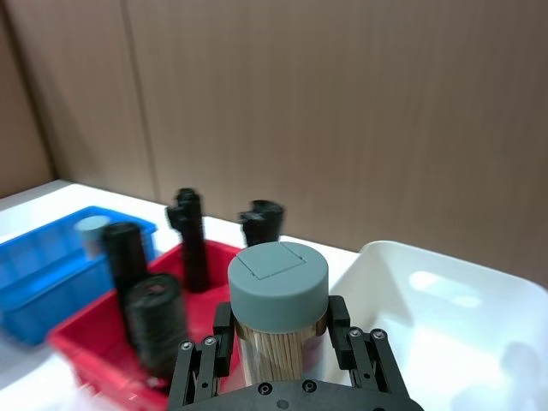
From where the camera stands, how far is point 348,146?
55.7 cm

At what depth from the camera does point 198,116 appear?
2.193ft

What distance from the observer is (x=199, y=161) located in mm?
712

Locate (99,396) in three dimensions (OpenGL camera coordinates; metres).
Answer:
(-0.190, -0.210, -0.367)

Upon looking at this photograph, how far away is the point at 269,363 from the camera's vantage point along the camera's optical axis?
5.69 inches

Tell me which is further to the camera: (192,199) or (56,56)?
(56,56)

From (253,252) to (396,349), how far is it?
35.4 centimetres

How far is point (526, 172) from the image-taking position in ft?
1.50

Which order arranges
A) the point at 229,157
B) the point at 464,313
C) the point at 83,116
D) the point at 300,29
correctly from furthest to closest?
the point at 83,116 > the point at 229,157 > the point at 300,29 > the point at 464,313

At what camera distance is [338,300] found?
15.3 cm

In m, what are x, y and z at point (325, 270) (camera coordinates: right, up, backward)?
(0.023, -0.028, -0.146)

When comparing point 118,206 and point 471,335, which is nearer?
point 471,335

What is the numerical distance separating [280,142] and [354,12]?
23.3 cm

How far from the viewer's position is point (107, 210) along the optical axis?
62.3 cm

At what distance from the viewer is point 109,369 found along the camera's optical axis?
1.032 feet

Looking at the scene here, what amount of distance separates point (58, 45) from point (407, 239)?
846 millimetres

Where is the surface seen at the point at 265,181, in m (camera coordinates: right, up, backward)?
(-0.013, 0.049, -0.657)

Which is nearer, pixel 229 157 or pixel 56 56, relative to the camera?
pixel 229 157

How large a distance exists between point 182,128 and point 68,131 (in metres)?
0.38

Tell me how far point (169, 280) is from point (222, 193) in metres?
0.44

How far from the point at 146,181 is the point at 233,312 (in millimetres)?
730

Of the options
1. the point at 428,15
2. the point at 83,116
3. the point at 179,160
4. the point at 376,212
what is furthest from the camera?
the point at 83,116

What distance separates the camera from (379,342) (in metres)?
0.14
